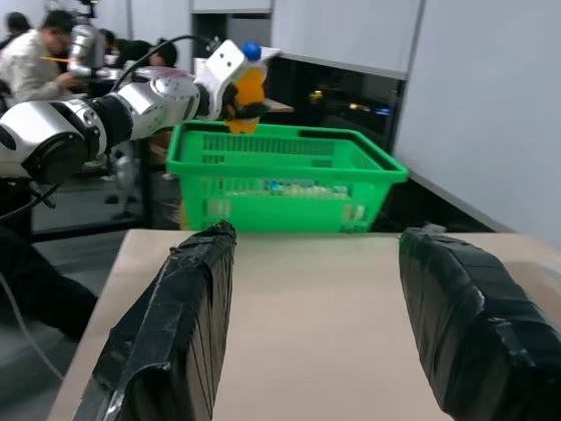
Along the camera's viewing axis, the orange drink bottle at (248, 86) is 55.3 centimeters out.
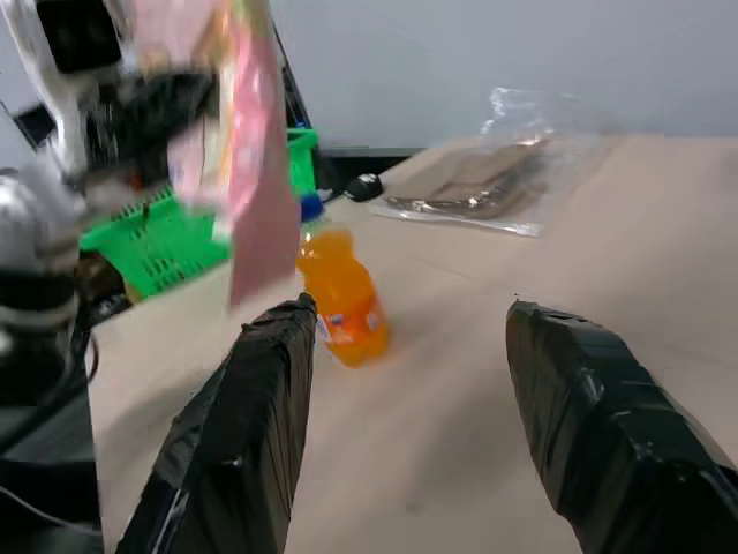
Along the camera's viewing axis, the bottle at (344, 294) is 35.5 centimeters out.
